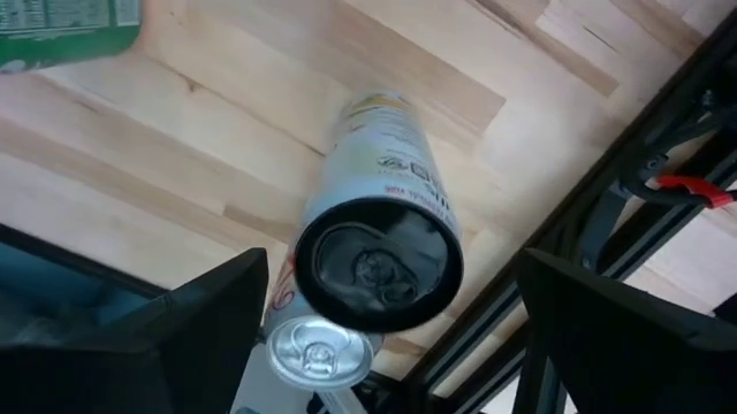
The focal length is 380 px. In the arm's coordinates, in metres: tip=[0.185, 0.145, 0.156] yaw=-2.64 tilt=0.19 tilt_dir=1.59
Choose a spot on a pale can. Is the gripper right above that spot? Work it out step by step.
Pale can: at (369, 171)
Going straight down, the gripper lands at: (402, 243)
Offset right in the image ≈ -0.012 m
Offset up in the image ≈ 0.018 m
Image right, in the arm's axes = (cos(yaw), sin(yaw)) = (cos(-2.64), sin(-2.64)) = (-0.877, -0.481)
Image up, in the arm's axes = (-sin(yaw), cos(yaw)) = (0.481, -0.877)
Move = offset right · image right + offset up · image up = -0.012 · (-0.877, -0.481) + 0.018 · (0.481, -0.877) = (0.019, -0.010) m
New position = tip + move = (0.185, 0.145) + (0.019, -0.010) = (0.204, 0.135) m
Distance to move = √(0.019² + (-0.010)²) = 0.021 m
Lined up (within 0.02 m)? 0.021 ≥ 0.02, so no
